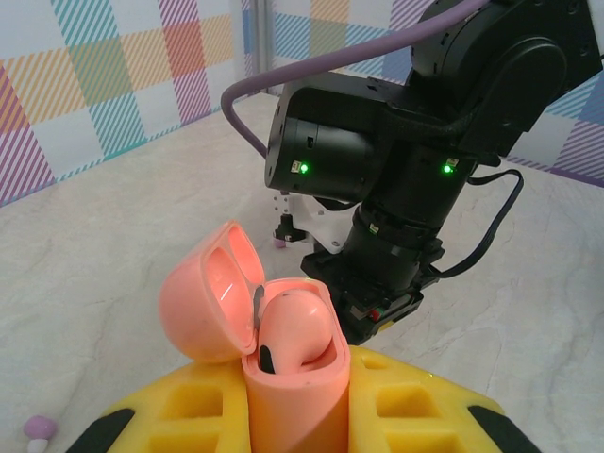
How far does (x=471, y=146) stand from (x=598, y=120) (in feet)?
1.876

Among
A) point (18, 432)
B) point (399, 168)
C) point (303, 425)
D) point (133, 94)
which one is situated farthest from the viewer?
point (133, 94)

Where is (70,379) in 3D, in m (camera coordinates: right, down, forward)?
(-0.193, 0.130, 0.313)

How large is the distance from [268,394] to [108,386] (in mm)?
309

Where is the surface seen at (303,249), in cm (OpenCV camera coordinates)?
(0.8, 2.6, 44.9)

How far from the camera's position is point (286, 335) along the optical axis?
0.069 metres

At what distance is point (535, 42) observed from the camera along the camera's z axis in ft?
0.523

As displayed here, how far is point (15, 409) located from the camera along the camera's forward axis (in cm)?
29.3

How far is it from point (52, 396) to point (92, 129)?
44.2cm

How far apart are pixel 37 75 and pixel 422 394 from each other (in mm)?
633

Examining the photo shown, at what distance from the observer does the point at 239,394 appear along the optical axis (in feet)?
0.210

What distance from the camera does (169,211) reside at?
50.1 centimetres

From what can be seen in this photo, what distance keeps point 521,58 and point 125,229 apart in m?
0.449

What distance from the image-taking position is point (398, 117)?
192 millimetres

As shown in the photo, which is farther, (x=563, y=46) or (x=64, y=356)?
(x=64, y=356)

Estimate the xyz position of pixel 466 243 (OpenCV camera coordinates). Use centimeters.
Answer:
(21.5, 1.9, 46.6)

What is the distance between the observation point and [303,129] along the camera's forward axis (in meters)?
0.196

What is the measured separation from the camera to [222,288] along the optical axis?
74 millimetres

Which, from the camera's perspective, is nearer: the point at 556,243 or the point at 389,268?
the point at 389,268

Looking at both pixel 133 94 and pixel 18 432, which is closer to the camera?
pixel 18 432

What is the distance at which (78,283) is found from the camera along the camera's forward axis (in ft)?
1.304

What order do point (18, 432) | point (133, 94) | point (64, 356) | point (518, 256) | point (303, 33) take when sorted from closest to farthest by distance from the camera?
point (18, 432) → point (64, 356) → point (518, 256) → point (133, 94) → point (303, 33)

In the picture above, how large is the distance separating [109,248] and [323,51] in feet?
1.984
